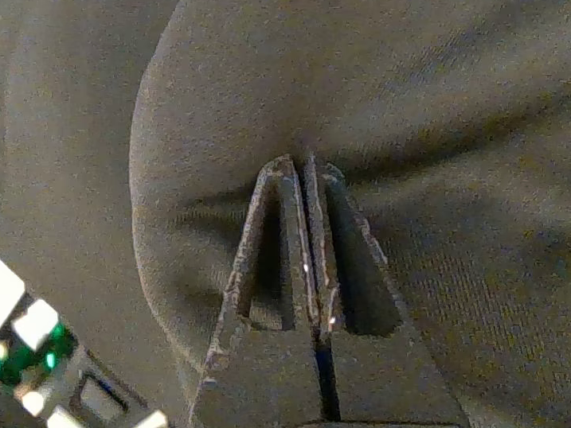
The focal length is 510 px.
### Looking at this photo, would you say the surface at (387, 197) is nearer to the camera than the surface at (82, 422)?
Yes.

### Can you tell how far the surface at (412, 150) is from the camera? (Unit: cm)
Close to 13.0 cm.

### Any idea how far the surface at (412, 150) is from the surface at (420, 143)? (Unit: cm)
~0.3 cm

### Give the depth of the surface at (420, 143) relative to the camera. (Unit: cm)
Close to 12.8 cm.

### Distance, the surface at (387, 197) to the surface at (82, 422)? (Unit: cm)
Looks like 62.2 cm.

